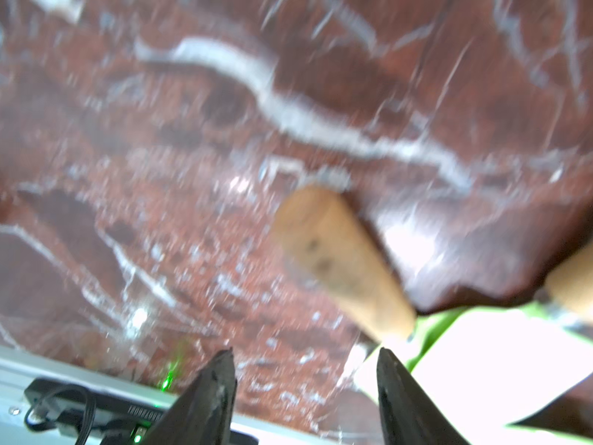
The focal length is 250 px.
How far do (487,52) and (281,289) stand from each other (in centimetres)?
11.9

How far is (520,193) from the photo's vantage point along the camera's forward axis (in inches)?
3.61

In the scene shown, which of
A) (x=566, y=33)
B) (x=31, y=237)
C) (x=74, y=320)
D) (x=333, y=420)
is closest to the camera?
(x=566, y=33)

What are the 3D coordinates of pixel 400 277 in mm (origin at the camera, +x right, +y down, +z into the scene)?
(50, 25, 119)

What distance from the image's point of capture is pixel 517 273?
0.109 metres

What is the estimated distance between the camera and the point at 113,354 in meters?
0.186

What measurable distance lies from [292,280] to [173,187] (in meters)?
0.069

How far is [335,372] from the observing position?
0.539 feet

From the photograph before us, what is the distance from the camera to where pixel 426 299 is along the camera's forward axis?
0.404ft

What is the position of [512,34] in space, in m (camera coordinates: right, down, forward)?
(0.062, -0.051, 0.070)

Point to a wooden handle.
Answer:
(342,261)

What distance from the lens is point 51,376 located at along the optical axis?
0.212 m

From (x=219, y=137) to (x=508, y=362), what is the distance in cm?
17.3

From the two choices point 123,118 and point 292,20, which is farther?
point 123,118

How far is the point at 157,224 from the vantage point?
0.121 m

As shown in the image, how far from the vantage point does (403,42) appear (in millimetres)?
74

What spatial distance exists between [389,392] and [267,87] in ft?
0.335

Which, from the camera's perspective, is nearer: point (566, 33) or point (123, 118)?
point (566, 33)
